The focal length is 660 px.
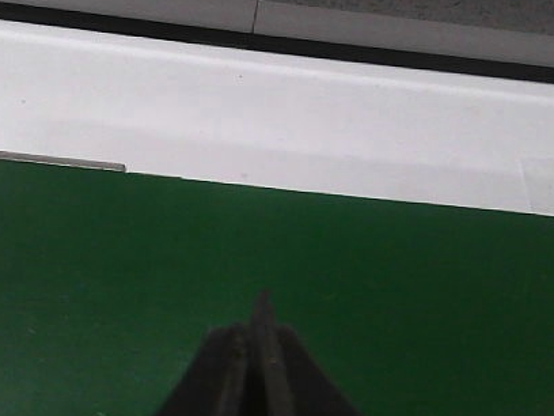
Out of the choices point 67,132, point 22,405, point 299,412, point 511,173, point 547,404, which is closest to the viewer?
point 299,412

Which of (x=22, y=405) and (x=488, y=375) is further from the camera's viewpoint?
(x=488, y=375)

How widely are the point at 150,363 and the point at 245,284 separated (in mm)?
66

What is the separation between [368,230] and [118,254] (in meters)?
0.144

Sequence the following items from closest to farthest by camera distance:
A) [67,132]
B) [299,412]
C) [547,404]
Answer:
[299,412] < [547,404] < [67,132]

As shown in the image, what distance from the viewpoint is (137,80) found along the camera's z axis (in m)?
0.499

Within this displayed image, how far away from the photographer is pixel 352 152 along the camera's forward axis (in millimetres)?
501

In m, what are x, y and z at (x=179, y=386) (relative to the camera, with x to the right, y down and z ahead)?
(-0.014, 0.025, 0.093)

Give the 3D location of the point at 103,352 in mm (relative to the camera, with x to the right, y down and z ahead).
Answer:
(-88, 73, 333)

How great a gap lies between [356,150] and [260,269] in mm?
170

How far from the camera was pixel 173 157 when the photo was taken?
0.473 metres

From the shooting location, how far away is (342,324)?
0.361 m

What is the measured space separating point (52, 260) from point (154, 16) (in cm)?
24.1

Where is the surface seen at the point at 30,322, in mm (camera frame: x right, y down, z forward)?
(-126, 58, 334)

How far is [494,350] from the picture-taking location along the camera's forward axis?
14.49 inches

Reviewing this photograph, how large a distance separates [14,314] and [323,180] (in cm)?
23.8

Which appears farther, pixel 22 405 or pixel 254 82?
pixel 254 82

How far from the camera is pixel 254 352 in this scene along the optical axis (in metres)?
0.110

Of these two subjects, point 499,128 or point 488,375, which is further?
point 499,128

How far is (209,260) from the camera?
14.43 inches

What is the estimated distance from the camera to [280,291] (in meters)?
0.364

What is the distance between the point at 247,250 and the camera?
1.223 feet

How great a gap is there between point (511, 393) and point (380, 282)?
3.45 inches
